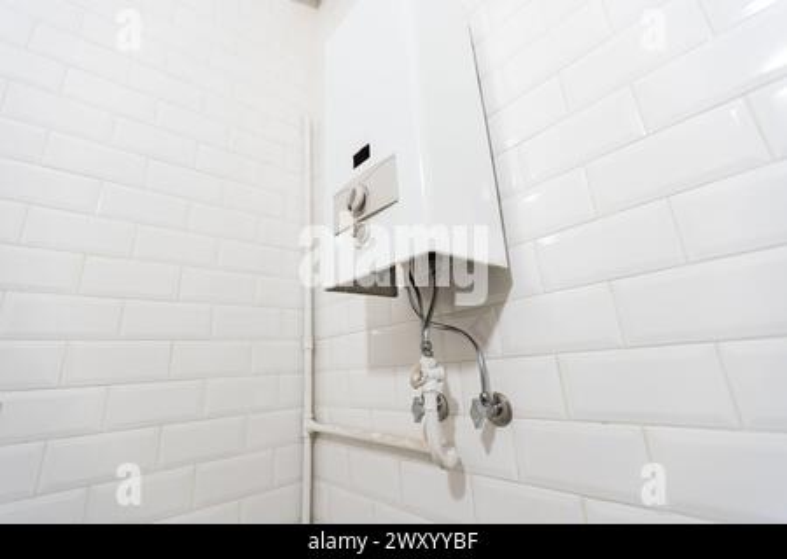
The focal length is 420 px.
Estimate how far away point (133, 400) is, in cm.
70.8
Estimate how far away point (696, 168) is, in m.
0.458
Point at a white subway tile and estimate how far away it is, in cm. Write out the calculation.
Pixel: (679, 159)
Edge pixels: (591, 189), (758, 131)
Apparent span = √((758 - 591)² + (189 - 131)²) = 177 px
True span ≈ 19.7 cm
Distance = focal length · true span / apparent span = 420 · 19.7 / 177 = 46.7 cm
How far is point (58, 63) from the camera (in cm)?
74.1
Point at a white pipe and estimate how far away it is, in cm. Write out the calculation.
Pixel: (308, 345)
Edge pixels: (305, 117), (308, 523)
Apparent span = √((308 - 305)² + (523 - 117)²) = 406 px
True span ≈ 89.2 cm
Distance = focal length · true span / apparent span = 420 · 89.2 / 406 = 92.3 cm
